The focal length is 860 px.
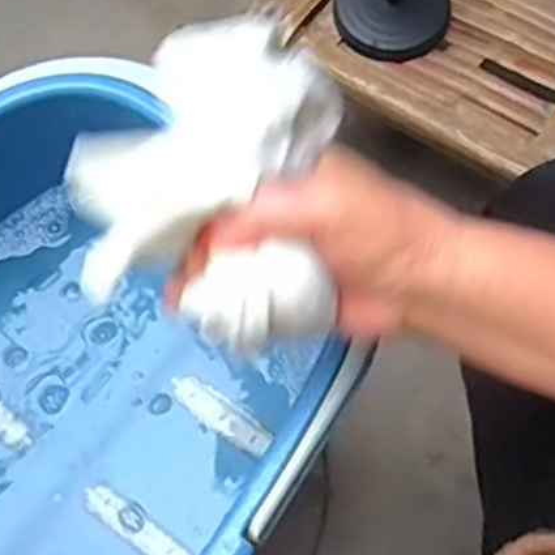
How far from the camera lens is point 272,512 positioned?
1.444ft

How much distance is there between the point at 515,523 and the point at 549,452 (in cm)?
4.8

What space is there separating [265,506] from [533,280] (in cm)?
18.3

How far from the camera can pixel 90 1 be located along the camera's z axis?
1178mm

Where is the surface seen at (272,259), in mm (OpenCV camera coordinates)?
(-2, -7, 339)

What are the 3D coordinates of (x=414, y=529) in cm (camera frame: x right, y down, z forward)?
(14.3, 26.0, 89.8)

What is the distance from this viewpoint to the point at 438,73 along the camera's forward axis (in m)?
0.802

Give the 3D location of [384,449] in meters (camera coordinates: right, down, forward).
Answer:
(0.114, 0.181, 0.914)

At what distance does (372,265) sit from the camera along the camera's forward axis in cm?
34.2

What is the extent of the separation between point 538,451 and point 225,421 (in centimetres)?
20.9

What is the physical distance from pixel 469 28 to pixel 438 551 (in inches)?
20.87

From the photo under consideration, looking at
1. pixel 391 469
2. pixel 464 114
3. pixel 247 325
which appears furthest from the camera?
pixel 391 469

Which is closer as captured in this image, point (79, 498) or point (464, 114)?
point (79, 498)

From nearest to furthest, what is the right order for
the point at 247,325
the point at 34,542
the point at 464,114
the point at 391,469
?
the point at 247,325 → the point at 34,542 → the point at 464,114 → the point at 391,469

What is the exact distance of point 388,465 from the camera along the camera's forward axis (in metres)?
0.912

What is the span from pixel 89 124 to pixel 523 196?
0.281 metres

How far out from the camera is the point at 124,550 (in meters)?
0.567

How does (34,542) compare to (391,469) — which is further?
(391,469)

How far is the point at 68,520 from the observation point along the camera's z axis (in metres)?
0.568

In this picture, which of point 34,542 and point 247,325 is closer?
point 247,325

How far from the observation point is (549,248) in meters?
0.357

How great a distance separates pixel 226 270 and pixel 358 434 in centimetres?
61.3

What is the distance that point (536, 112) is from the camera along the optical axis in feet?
2.559
